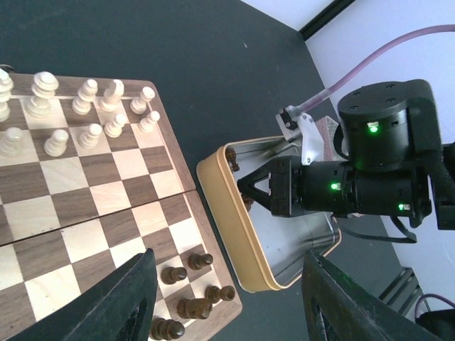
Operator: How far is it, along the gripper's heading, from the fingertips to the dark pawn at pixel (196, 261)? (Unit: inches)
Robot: 5.4 inches
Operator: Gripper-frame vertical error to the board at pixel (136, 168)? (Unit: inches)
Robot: Down: 1.8 inches
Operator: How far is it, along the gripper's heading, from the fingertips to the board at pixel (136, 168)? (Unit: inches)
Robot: 7.1 inches
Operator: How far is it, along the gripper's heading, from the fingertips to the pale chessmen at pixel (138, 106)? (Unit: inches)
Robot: 8.9 inches
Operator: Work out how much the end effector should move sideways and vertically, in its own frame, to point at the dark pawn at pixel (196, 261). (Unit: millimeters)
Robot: Left: 34 millimeters, then down: 127 millimeters
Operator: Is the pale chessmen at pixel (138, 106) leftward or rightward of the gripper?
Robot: Left
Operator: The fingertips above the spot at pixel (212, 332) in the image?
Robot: Yes
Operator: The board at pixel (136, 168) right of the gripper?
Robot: No
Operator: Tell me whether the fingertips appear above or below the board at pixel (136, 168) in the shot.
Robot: Below
